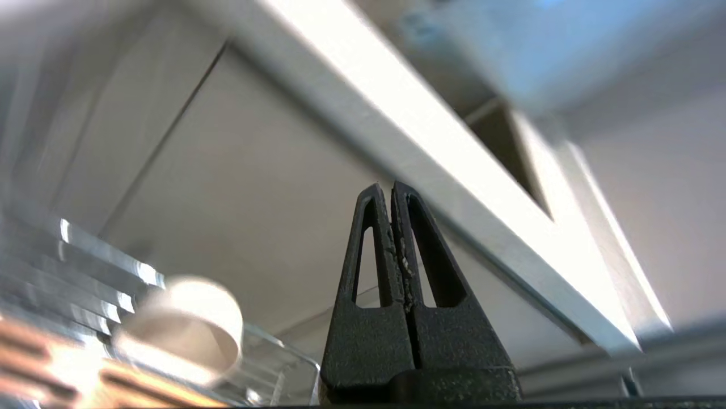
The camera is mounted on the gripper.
pixel (608, 387) depth: 54.9 centimeters
pixel (703, 247) depth: 49.5 centimeters
pixel (287, 220) depth: 43.4 centimeters
pixel (666, 383) depth: 51.5 centimeters
